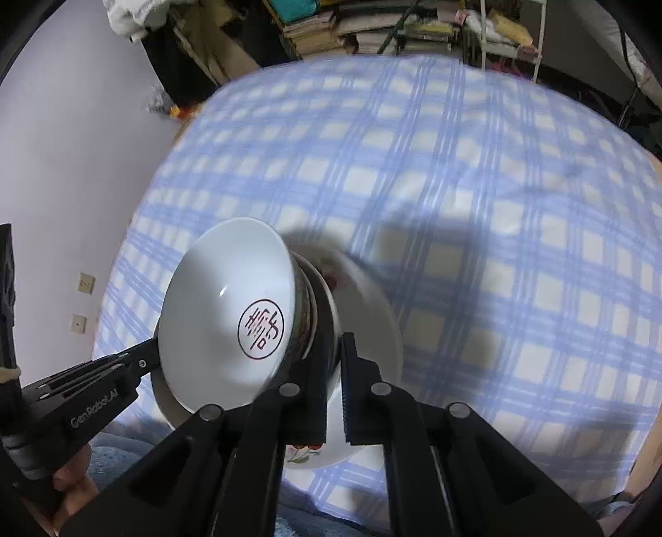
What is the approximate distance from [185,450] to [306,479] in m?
0.193

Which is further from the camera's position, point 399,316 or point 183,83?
point 183,83

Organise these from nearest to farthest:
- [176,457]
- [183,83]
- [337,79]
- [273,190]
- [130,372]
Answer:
[176,457]
[130,372]
[273,190]
[337,79]
[183,83]

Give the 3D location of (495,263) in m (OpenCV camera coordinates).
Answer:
(0.134, -0.009, 0.176)

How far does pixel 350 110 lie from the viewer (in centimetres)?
26.2

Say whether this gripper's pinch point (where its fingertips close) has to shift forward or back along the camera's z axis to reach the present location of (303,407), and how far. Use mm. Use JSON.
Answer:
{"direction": "back", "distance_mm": 54}

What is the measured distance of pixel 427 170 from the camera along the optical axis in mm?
209

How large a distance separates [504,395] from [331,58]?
0.524m

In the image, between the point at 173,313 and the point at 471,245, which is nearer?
the point at 173,313

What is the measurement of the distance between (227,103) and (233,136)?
0.442 feet

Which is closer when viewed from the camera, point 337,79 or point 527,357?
point 527,357

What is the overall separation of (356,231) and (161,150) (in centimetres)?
125.4

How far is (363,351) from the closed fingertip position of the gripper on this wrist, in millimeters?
40

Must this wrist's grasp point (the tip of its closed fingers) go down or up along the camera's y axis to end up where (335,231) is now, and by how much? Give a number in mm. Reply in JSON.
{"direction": "up", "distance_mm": 75}

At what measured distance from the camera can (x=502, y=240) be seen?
178 mm

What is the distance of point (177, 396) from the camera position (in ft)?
0.421

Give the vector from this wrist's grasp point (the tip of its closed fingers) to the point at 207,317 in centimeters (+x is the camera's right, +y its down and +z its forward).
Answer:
(-8.7, -0.6, 3.2)

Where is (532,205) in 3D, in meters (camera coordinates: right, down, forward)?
(0.182, -0.062, 0.171)

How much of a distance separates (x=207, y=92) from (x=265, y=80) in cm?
72.0

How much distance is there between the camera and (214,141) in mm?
336

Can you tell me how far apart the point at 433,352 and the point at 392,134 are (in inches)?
8.61

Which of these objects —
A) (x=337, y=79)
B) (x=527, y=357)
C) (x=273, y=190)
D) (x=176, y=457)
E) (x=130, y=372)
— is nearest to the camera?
(x=176, y=457)

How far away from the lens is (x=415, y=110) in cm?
23.6

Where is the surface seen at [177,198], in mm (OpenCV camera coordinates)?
(-235, -117, 328)

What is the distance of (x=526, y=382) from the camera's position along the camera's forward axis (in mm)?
144

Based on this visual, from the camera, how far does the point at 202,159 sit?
0.330 m

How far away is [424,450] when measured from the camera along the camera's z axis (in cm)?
5.1
